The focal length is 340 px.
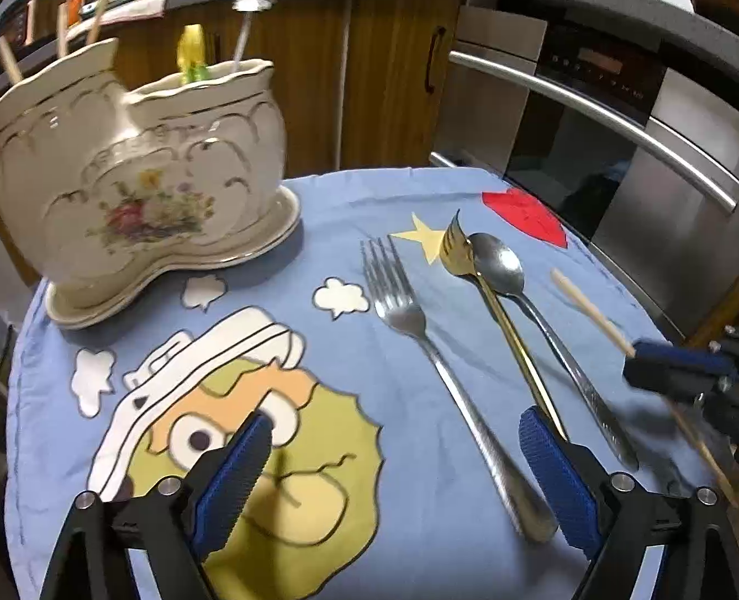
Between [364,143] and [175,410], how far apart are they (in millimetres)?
940

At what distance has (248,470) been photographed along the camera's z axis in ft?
0.300

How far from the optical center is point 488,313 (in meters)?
0.190

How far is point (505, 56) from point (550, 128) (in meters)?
0.150

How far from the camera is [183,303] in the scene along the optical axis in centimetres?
17.8

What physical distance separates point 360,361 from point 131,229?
0.138 metres

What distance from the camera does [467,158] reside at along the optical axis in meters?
0.592

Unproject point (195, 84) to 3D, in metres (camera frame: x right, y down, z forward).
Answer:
(-0.077, -0.095, 0.112)

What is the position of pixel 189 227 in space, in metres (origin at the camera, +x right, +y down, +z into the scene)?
(-0.095, -0.039, 0.158)

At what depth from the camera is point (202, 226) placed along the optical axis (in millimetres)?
159

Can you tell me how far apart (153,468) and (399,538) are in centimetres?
11.0

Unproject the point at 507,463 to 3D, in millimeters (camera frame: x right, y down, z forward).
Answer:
(60, 72, 129)

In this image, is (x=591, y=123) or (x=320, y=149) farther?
(x=320, y=149)

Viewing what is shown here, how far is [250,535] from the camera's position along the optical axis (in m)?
0.103

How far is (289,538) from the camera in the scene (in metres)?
0.104

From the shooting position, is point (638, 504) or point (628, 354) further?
point (628, 354)

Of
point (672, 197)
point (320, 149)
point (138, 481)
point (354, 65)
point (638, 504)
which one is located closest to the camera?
point (638, 504)

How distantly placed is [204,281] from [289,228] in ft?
0.201

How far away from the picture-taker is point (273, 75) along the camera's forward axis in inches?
31.43

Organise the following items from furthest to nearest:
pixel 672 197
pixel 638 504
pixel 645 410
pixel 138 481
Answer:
pixel 672 197
pixel 645 410
pixel 138 481
pixel 638 504

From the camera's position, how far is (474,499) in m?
0.118

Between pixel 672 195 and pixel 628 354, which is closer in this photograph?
pixel 628 354

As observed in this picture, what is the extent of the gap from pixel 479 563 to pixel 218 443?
121mm
